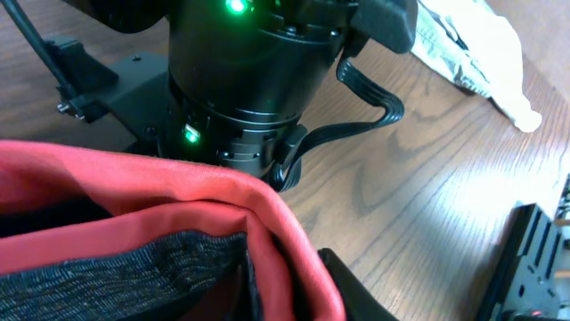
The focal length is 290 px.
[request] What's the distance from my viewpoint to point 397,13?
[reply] 7.6 cm
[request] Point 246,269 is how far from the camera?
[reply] 7.9 cm
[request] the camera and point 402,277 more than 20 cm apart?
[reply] yes
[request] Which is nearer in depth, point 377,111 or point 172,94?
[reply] point 172,94
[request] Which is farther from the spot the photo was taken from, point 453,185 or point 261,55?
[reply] point 453,185
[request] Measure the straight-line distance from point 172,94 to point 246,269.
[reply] 6.8 cm
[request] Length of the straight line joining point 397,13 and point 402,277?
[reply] 28.9 cm
